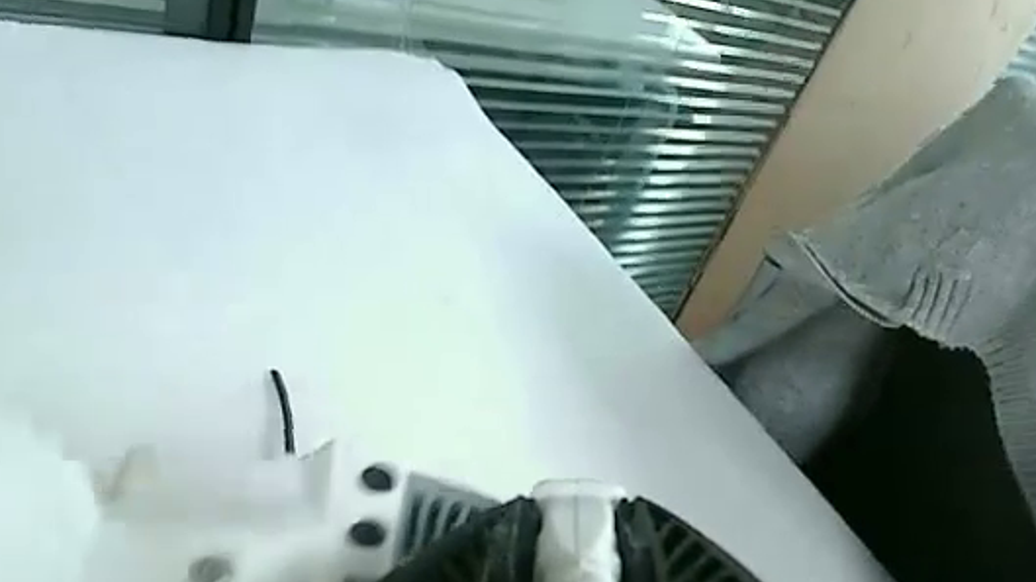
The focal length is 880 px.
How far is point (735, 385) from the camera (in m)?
0.623
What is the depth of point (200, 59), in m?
0.625
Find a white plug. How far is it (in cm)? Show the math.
Pixel: (574, 561)
Opposite edges: (533, 568), (620, 575)
Apparent span = sqrt((620 - 533)^2 + (575 - 568)^2) = 87 px
Physical span ≈ 1.2 cm
Depth = focal length * physical span / apparent span = 880 * 1.2 / 87 = 12.1 cm
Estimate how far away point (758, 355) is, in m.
0.602
